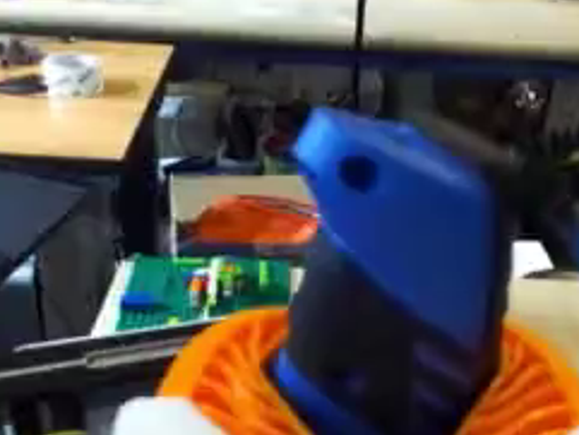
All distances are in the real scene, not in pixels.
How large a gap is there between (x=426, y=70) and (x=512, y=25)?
0.335m

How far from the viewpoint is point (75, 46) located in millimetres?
1958

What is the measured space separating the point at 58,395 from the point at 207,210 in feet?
3.085

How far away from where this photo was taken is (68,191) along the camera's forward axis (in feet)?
3.401

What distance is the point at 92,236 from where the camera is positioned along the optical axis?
6.304 feet

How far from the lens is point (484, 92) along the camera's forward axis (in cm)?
292.4

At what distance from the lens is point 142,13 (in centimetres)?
223.9

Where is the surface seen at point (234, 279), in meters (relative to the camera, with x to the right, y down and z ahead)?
(-0.056, 0.065, 0.909)

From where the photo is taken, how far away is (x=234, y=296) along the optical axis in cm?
88.2

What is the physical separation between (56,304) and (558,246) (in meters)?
1.649

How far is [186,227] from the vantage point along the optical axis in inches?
45.11

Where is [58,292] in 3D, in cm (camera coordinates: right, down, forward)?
(-44.0, 14.5, 172.8)

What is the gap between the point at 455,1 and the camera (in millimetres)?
2654

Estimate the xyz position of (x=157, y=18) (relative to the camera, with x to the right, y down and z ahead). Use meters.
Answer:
(-0.319, -0.487, 2.225)

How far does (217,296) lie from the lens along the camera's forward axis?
880 millimetres

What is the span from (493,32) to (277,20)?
1.922ft
